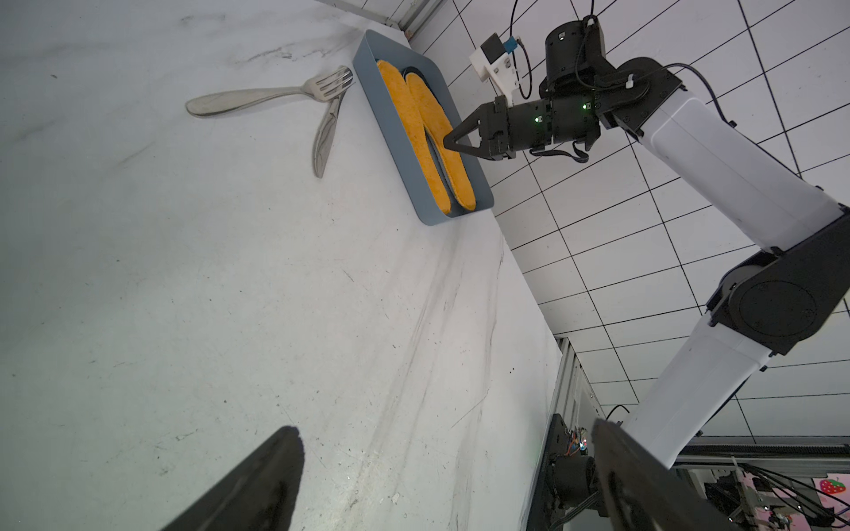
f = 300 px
Input: how should u move the fingers to reach the metal utensil seen at (323, 87) (side, height, depth)
I need it in millimetres. A rough figure will do. Use a full sentence.
Output: Your fingertips get to the metal utensil seen at (323, 87) if you move the hand 139 millimeters left, 107 millimeters up and 351 millimeters forward.
Input: left or right to line up w/ the knife seen at (323, 142)? Use a full sentence.
Output: The knife seen at (323, 142) is positioned to the gripper's left.
Input: In the direction the gripper is pointing, how far off is the knife seen at (323, 142)? I need it in millimetres. A rough figure will do. Use a full sentence.
Output: Along the gripper's pointing direction, the knife seen at (323, 142) lies ahead of the fingertips by 298 millimeters.
